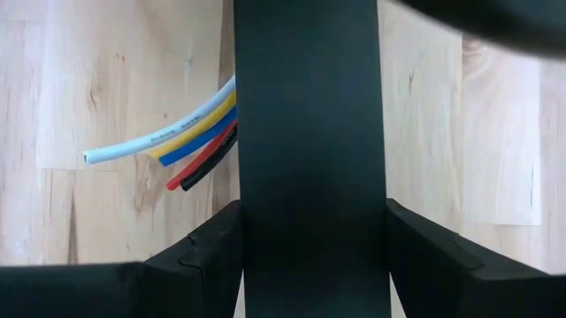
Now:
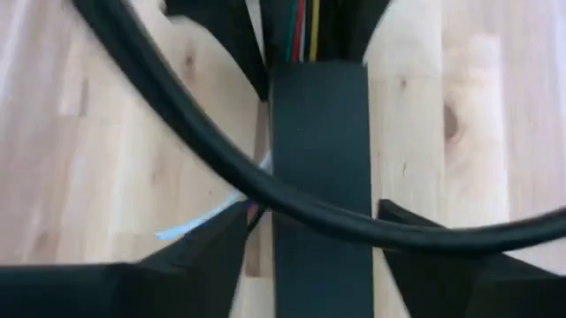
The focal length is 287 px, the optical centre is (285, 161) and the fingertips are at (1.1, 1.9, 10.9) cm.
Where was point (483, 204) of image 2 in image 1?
[507, 125]
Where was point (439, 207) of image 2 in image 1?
[452, 128]
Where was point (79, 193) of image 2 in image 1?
out of view
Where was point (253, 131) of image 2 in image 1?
[217, 37]
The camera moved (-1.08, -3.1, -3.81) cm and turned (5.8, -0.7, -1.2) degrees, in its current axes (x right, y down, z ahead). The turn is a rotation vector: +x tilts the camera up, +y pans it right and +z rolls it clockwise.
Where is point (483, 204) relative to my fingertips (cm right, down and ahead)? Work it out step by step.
In image 1: (507, 125)
Lens distortion: small
Without the rotation = (507, 125) rotated by (-5.8, 0.7, 1.2) degrees = (512, 159)
Disparity in y = 159 - 204 = -45 px
Pixels from centre = 159 - 161 = -2 px
Depth = (focal length * move down - pixels from centre * move ahead) / disparity = (287 * (-3.1) - (-2) * (-3.81)) / (-45) = (-889.7 - 7.62) / (-45) = -897.32 / (-45) = 19.9 cm
Right of the camera = (x - centre x) * depth / focal length = (483 - 285) * 19.9 / 287 = 13.7 cm
Down from the camera = (y - centre y) * depth / focal length = (204 - 161) * 19.9 / 287 = 3.0 cm
From the fingertips = (right, down, depth) - fingertips = (13.7, 3.0, 19.9) - (1.1, 1.9, 10.9) = (12.6, 1.1, 9.0) cm
Between the fingers? no
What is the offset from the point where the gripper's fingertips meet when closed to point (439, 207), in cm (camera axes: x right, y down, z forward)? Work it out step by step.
In image 1: (452, 128)
Lens distortion: small
Without the rotation = (452, 128) rotated by (-5.8, 0.7, 1.2) degrees = (456, 161)
Disparity in y = 161 - 207 = -46 px
Pixels from centre = 161 - 161 = 0 px
Depth = (focal length * move down - pixels from centre * move ahead) / disparity = (287 * (-3.1) - 0 * (-3.81)) / (-46) = (-889.7 - 0) / (-46) = -889.7 / (-46) = 19.3 cm
Right of the camera = (x - centre x) * depth / focal length = (439 - 285) * 19.3 / 287 = 10.4 cm
Down from the camera = (y - centre y) * depth / focal length = (207 - 161) * 19.3 / 287 = 3.1 cm
From the fingertips = (right, down, depth) - fingertips = (10.4, 3.1, 19.3) - (1.1, 1.9, 10.9) = (9.3, 1.2, 8.4) cm
Between the fingers? no
